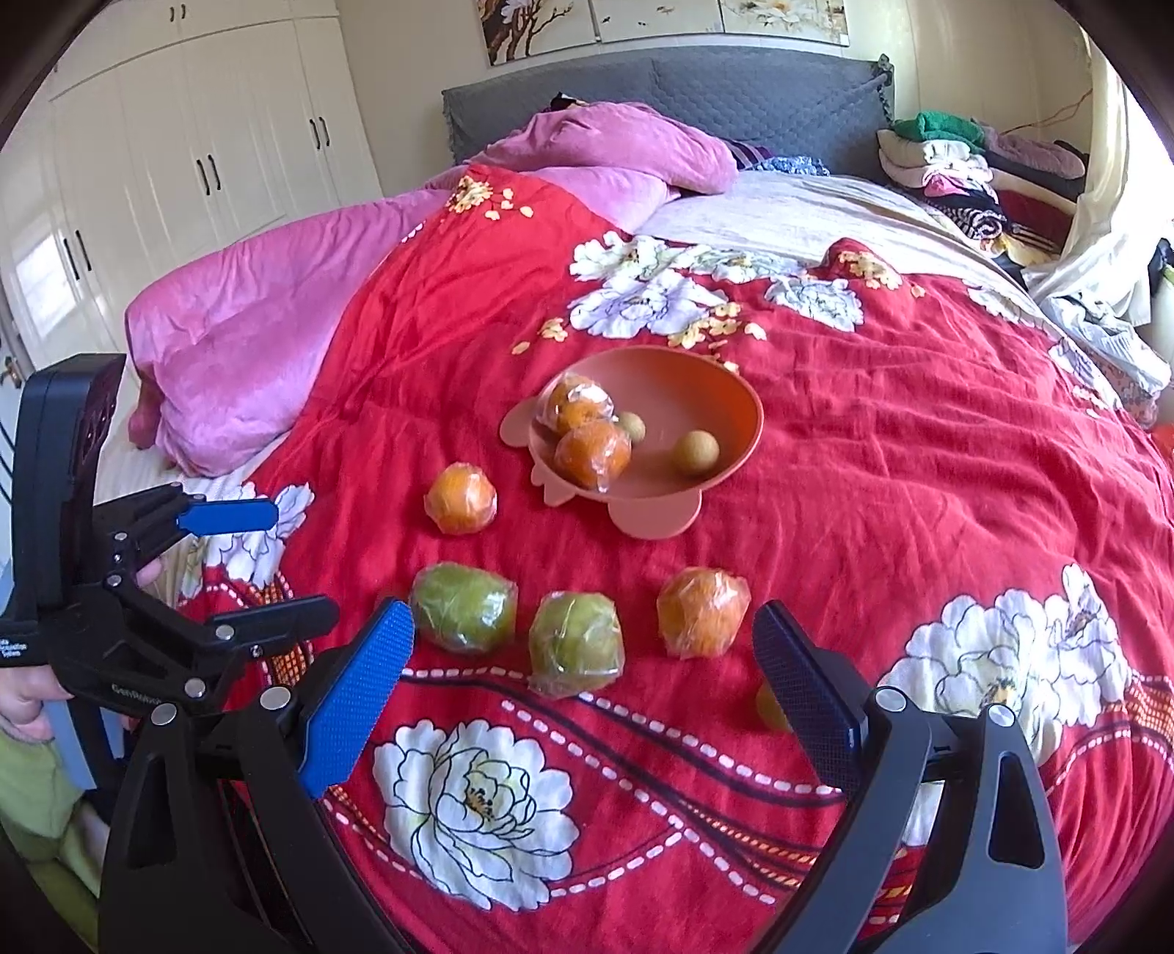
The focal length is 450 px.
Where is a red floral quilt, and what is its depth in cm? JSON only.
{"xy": [947, 498], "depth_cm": 20.0}
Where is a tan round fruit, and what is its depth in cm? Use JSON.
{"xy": [695, 455], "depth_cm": 24.6}
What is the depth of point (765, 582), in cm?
19.5
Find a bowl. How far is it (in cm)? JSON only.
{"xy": [682, 392], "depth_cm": 29.9}
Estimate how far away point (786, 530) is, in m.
0.208
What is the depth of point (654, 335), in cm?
36.7
